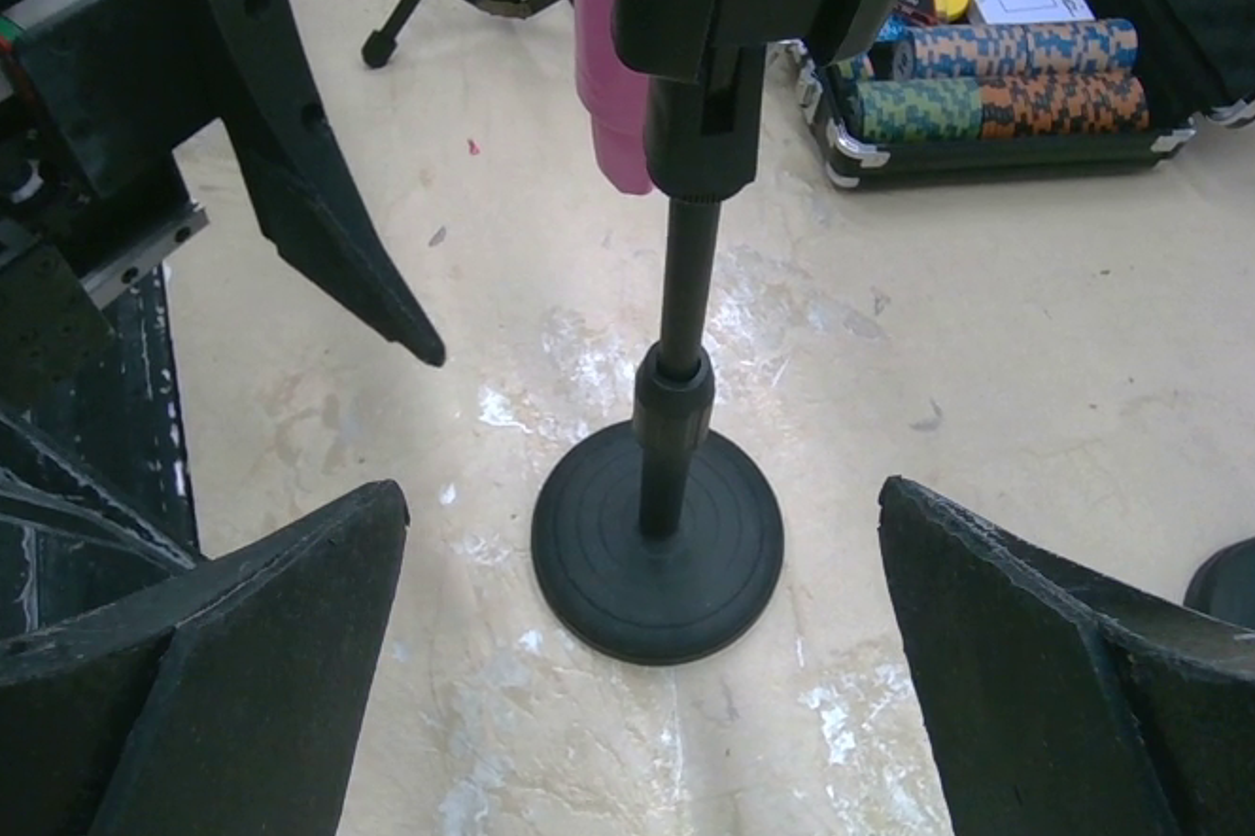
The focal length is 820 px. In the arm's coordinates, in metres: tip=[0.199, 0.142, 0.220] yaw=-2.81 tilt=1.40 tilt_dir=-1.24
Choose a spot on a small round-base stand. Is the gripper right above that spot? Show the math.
Small round-base stand: at (656, 524)
Where the gripper would land: (624, 758)
Offset right in the picture ≈ 0.011 m
Offset up in the picture ≈ 0.082 m
Picture right, in the arm's axes = (cos(yaw), sin(yaw)) = (cos(-2.81), sin(-2.81)) = (-0.946, -0.326)
Picture up, in the arm's axes = (-sin(yaw), cos(yaw)) = (0.326, -0.946)
Move = offset right × picture right + offset up × picture up = 0.011 × (-0.946, -0.326) + 0.082 × (0.326, -0.946) = (0.016, -0.081) m
New position = tip + move = (0.199, 0.142) + (0.016, -0.081) = (0.215, 0.061) m
Distance to move = √(0.016² + (-0.081)²) = 0.083 m
Lined up (within 0.02 m)? 0.083 ≥ 0.02, so no
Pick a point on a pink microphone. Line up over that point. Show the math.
Pink microphone: at (611, 89)
Where the gripper would land: (624, 758)
Offset right in the picture ≈ -0.007 m
Offset up in the picture ≈ 0.111 m
Picture right, in the arm's axes = (cos(yaw), sin(yaw)) = (cos(-2.81), sin(-2.81)) = (-0.946, -0.326)
Picture up, in the arm's axes = (-sin(yaw), cos(yaw)) = (0.326, -0.946)
Move = offset right × picture right + offset up × picture up = -0.007 × (-0.946, -0.326) + 0.111 × (0.326, -0.946) = (0.043, -0.103) m
New position = tip + move = (0.199, 0.142) + (0.043, -0.103) = (0.242, 0.039) m
Distance to move = √(0.043² + (-0.103)²) = 0.112 m
Lined up to begin with (within 0.02 m)? 0.112 ≥ 0.02, so no
